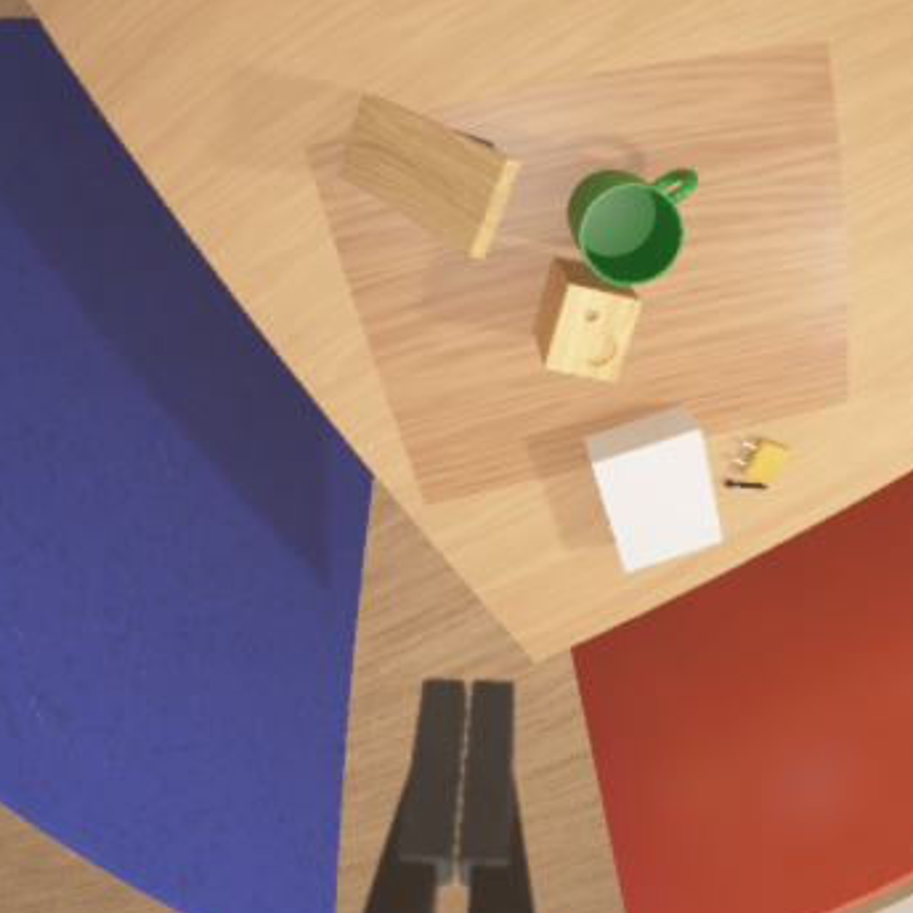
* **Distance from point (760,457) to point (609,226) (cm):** 26.6
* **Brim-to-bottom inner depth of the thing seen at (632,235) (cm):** 6.4
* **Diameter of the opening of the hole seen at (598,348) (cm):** 2.8
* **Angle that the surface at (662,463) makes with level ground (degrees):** 0
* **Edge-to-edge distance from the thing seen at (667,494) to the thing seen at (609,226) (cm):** 15.1
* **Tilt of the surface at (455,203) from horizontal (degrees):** 51
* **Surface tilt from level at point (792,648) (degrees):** 90
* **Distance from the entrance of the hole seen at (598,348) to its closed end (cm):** 0.6
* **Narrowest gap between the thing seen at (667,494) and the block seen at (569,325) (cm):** 8.2
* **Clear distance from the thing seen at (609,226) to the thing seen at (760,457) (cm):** 21.4
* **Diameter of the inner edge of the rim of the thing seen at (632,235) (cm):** 7.0
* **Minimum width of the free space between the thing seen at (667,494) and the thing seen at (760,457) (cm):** 3.1
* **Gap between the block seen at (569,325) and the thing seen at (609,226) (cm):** 0.7
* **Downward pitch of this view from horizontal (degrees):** 59
